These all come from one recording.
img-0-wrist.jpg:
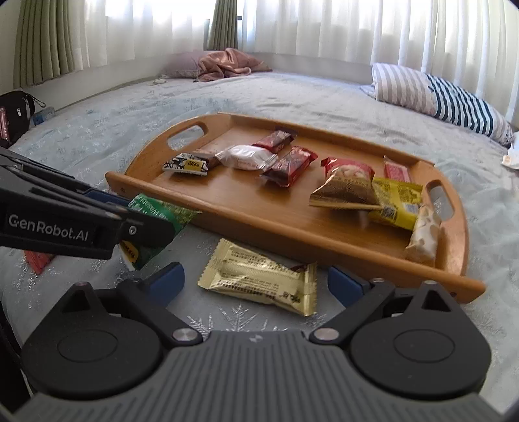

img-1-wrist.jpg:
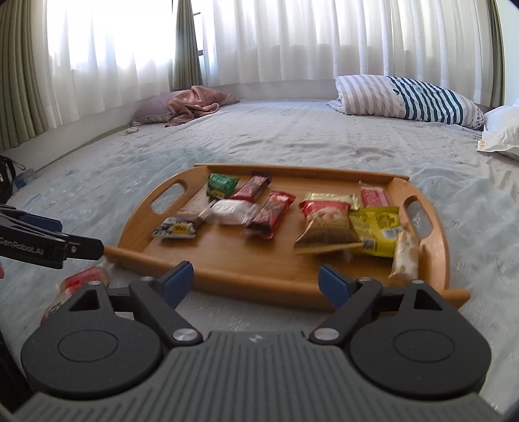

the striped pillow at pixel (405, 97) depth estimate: 95.4 centimetres
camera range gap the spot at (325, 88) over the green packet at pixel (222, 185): 111.6 centimetres
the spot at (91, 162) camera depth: 66.2 centimetres
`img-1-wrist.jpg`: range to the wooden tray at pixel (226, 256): 24.9 centimetres
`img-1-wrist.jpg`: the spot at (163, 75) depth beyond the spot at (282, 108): 18.1 centimetres
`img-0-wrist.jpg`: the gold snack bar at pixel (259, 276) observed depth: 15.2 centimetres
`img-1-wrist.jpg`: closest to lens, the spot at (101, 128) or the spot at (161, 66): The spot at (101, 128)
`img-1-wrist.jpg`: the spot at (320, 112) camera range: 105.1 centimetres
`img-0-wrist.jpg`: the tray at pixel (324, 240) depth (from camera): 16.3 centimetres
